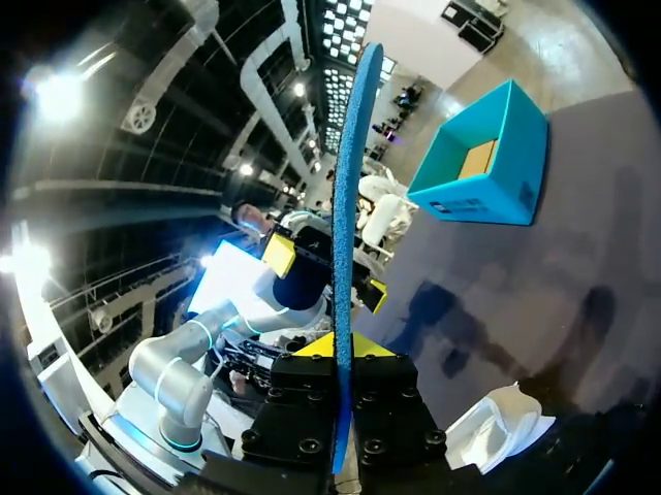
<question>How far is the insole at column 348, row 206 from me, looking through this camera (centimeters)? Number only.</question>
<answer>7.1</answer>
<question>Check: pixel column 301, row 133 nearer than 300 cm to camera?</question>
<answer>no</answer>
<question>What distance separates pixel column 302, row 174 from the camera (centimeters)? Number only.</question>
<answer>709.0</answer>
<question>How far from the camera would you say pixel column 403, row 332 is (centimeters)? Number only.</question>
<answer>54.1</answer>
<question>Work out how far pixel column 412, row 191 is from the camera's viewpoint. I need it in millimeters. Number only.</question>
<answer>614</answer>
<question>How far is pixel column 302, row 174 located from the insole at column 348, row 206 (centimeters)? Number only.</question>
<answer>767.3</answer>
